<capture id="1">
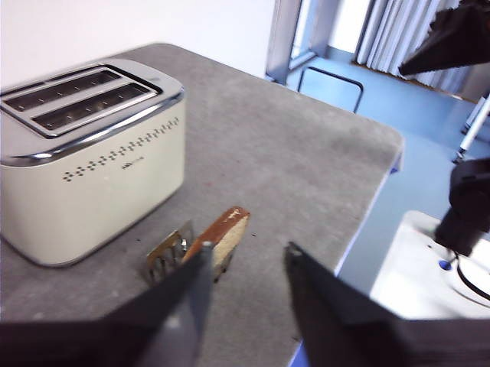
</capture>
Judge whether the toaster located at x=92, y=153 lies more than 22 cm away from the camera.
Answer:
yes
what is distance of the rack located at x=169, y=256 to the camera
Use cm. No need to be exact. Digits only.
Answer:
47
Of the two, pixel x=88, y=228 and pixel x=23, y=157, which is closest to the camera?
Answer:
pixel x=23, y=157
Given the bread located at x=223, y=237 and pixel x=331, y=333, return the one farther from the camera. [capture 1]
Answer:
bread located at x=223, y=237
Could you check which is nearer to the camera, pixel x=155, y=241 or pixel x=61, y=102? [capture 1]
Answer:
pixel x=61, y=102
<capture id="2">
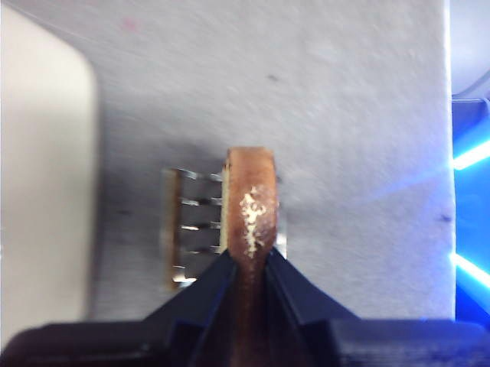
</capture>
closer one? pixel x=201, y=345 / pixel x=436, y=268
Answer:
pixel x=201, y=345
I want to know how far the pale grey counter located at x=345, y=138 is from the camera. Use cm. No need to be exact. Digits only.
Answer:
27
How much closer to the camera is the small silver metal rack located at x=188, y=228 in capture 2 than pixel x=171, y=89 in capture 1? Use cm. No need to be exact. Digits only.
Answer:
17
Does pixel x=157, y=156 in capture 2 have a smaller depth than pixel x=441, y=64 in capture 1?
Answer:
yes
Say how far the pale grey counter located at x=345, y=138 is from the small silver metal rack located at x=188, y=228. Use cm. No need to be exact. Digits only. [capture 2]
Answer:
15
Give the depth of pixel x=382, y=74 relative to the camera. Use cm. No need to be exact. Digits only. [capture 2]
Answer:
26
